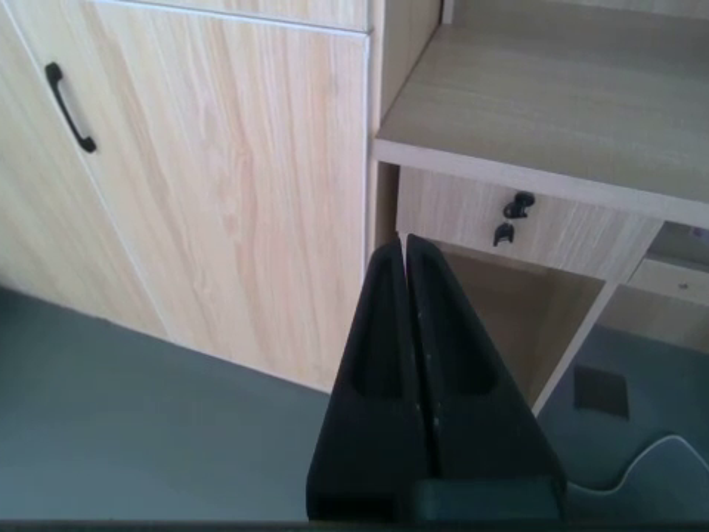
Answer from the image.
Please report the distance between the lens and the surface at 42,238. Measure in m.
0.853
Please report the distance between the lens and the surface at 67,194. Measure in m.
0.731
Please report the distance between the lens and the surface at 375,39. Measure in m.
0.447
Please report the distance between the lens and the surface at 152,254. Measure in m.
0.785
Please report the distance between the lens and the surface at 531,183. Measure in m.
0.501
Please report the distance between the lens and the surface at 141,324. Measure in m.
0.990
